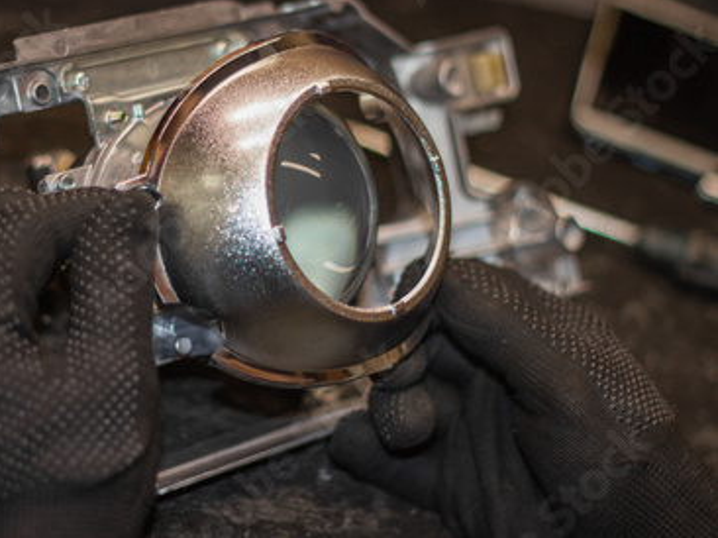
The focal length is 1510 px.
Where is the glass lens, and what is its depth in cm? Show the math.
Position in the image: (326, 201)
Edges: (308, 105), (344, 301)
Size in the image = √((344 − 308)² + (301 − 105)²) = 199 px
Real size ≈ 7.1 cm
Depth = focal length × real size / size in the image = 1510 × 7.1 / 199 = 53.9 cm
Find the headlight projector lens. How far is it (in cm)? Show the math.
Position in the image: (289, 213)
Edges: (257, 44), (324, 381)
Size in the image = √((324 − 257)² + (381 − 44)²) = 344 px
Real size ≈ 12.0 cm
Depth = focal length × real size / size in the image = 1510 × 12.0 / 344 = 52.7 cm
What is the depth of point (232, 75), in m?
0.535
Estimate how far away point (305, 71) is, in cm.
53.0
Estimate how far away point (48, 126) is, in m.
0.650
